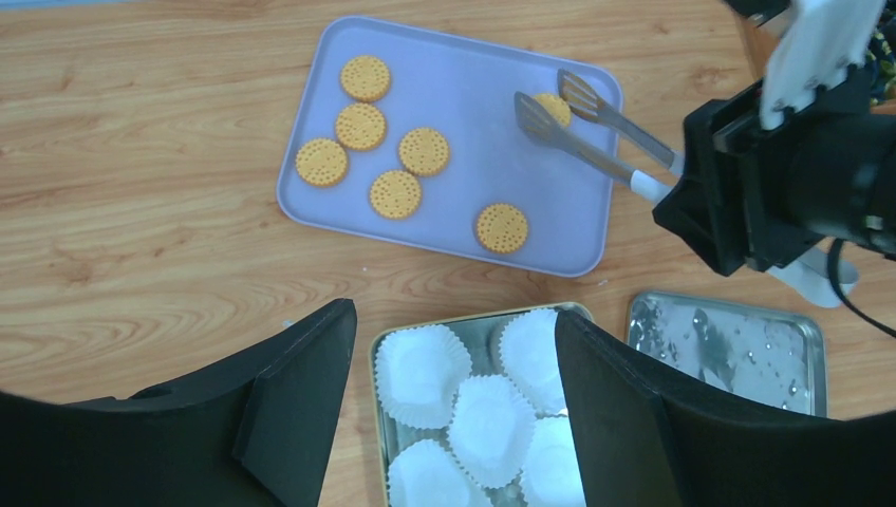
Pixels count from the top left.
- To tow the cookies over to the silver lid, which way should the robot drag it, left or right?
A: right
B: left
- A: right
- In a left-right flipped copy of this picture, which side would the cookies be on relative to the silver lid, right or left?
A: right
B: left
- A: right
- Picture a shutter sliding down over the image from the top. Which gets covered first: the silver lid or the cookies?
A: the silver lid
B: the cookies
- B: the cookies
